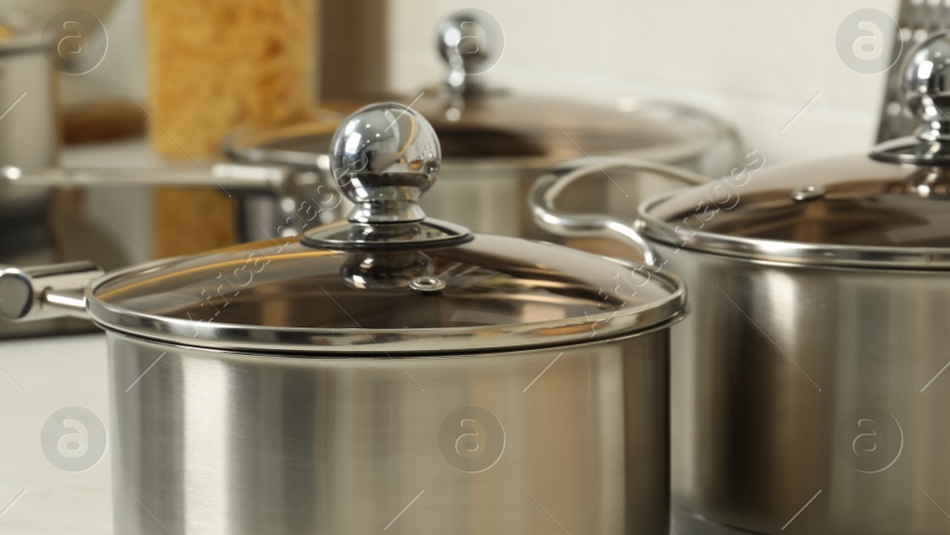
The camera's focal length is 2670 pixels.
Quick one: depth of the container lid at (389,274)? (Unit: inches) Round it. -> About 31 inches.
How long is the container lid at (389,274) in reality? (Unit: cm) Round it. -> I make the container lid at (389,274) about 17 centimeters.
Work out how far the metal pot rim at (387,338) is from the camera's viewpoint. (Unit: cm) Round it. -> It's 76 centimeters away.
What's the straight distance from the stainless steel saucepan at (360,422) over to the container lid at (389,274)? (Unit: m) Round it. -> Somewhere around 0.05 meters.
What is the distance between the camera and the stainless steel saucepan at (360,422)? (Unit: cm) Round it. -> The depth is 76 centimeters.
